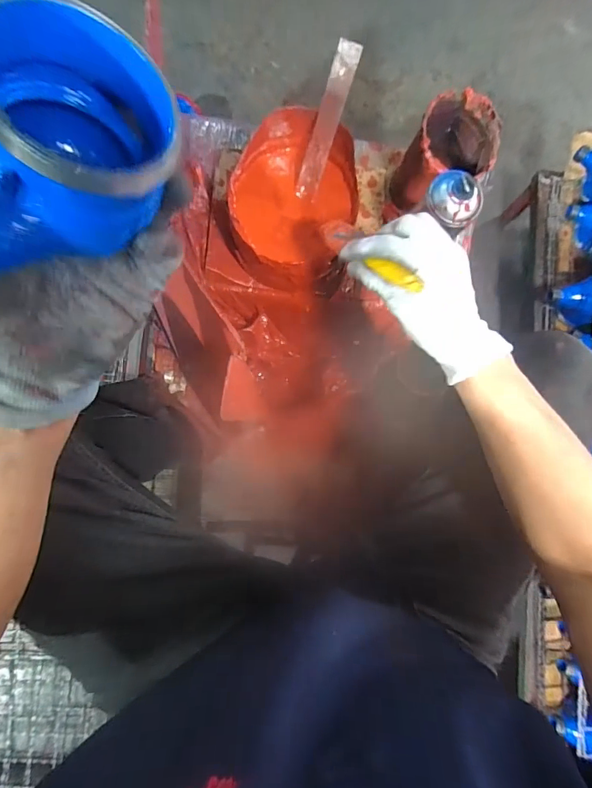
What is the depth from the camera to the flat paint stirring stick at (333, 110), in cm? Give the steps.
Opposite edges: (352, 41), (301, 200)
Actual span across the line of sight ≈ 19.1 cm
Span in the image = √((352 − 301)² + (200 − 41)²) = 167 px
Focal length ≈ 410 px
Distance = focal length × actual span / span in the image = 410 × 19.1 / 167 = 46.9 cm
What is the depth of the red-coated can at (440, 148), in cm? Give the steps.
Opposite edges: (470, 87), (406, 211)
Actual span across the line of sight ≈ 18.9 cm
Span in the image = √((470 − 406)² + (211 − 87)²) = 140 px
Distance = focal length × actual span / span in the image = 410 × 18.9 / 140 = 55.3 cm
